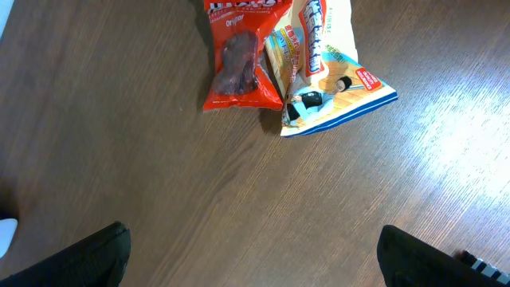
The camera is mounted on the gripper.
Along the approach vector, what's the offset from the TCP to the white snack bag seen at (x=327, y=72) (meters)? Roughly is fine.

Around 0.23m

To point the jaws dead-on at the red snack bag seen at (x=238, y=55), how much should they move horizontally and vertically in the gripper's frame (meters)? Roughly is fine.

Left 0.02m, up 0.04m

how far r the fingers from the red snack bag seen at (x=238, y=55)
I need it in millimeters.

Around 253mm

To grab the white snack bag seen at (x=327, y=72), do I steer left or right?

Right

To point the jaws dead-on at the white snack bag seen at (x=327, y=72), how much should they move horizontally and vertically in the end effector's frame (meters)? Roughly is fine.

Right 0.08m, up 0.02m

